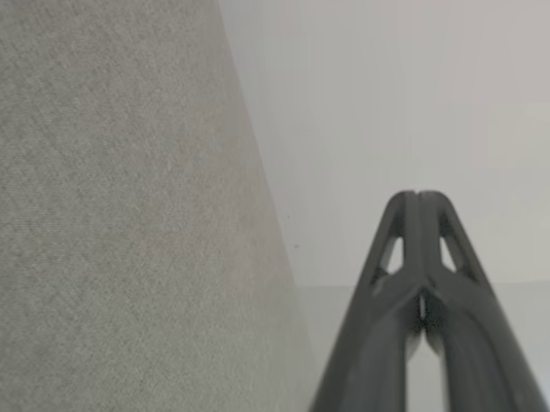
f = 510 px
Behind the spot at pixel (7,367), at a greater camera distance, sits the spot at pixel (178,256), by 9.6 centimeters.
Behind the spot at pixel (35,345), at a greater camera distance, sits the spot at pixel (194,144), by 10.5 centimeters.
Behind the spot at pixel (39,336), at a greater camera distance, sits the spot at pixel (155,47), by 6.3 centimeters.
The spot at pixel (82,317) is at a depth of 23.5 centimeters.
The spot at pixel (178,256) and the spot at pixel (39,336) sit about 9.3 centimeters from each other.
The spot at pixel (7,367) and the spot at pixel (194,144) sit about 15.1 centimeters from each other.
